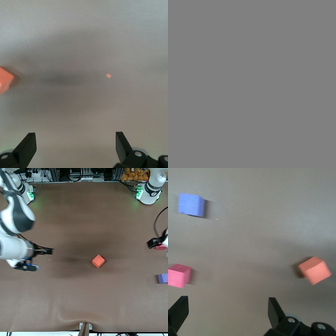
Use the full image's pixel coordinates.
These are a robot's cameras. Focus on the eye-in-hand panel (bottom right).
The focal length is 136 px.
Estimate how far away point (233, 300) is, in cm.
53.7
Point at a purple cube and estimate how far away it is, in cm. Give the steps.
Pixel: (191, 204)
Edges: (178, 203), (205, 207)
Size in pixels = √((205 − 178)² + (207 − 203)²) = 27 px
Actual size ≈ 8.8 cm
Distance = focal length × actual size ÷ size in pixels = 136 × 8.8 ÷ 27 = 44.3 cm
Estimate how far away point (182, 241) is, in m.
0.49
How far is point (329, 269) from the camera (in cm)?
49.3
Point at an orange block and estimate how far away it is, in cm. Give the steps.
Pixel: (314, 270)
Edges: (308, 259), (320, 280)
Size in pixels = √((320 − 308)² + (280 − 259)²) = 24 px
Actual size ≈ 8.0 cm
Distance = focal length × actual size ÷ size in pixels = 136 × 8.0 ÷ 24 = 45.3 cm
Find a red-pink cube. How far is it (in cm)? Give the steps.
Pixel: (177, 275)
Edges: (175, 286), (181, 264)
Size in pixels = √((181 − 175)² + (286 − 264)²) = 23 px
Actual size ≈ 8.2 cm
Distance = focal length × actual size ÷ size in pixels = 136 × 8.2 ÷ 23 = 48.5 cm
